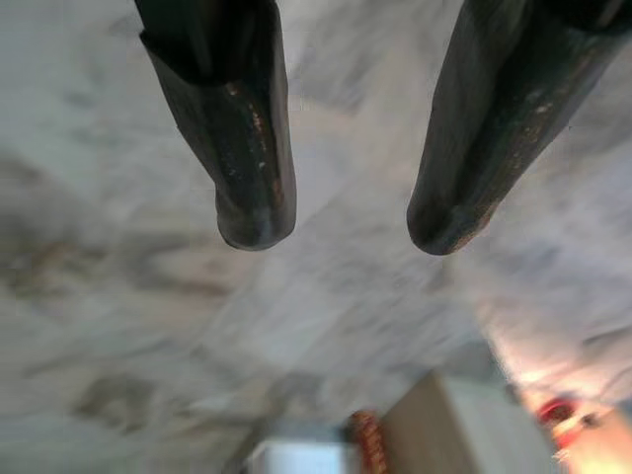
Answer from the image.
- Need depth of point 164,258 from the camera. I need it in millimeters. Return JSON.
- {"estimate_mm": 906}
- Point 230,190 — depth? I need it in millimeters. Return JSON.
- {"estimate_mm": 68}
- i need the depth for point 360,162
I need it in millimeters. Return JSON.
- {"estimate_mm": 825}
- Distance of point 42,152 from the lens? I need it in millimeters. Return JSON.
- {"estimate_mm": 760}
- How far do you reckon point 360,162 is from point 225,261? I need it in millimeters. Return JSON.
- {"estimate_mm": 393}
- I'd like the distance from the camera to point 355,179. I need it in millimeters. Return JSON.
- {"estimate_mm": 846}
